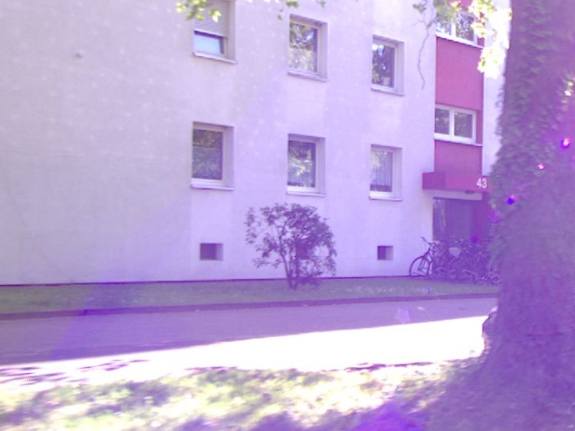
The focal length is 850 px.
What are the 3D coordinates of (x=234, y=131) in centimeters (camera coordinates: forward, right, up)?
(1973, -110, 182)

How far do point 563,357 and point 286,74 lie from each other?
1524cm

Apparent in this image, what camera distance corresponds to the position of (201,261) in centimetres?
1918

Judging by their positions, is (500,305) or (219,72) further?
(219,72)

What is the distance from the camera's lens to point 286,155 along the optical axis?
2048 cm

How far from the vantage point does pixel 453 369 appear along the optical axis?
6.78 metres

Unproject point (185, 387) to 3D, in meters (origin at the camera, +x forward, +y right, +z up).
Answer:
(7.10, -0.80, -1.34)

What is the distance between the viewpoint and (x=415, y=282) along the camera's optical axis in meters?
19.2

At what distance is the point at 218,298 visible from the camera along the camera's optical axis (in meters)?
14.2

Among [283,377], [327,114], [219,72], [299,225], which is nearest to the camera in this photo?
[283,377]

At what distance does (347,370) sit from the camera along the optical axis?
8.50 metres

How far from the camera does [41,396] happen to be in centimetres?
678

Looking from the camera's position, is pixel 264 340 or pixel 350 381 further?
pixel 264 340

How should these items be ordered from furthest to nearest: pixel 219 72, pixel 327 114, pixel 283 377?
pixel 327 114
pixel 219 72
pixel 283 377

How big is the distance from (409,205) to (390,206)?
69 cm

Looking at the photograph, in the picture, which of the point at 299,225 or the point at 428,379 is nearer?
the point at 428,379

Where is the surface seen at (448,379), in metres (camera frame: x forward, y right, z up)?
(6.51, 1.26, -1.24)

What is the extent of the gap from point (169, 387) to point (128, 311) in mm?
5972

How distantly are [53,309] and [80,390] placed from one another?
5513 millimetres

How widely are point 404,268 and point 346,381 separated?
15.7 meters

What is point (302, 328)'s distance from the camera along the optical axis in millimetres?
11519

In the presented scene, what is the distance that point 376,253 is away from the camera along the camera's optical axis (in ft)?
80.5

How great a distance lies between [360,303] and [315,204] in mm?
6274
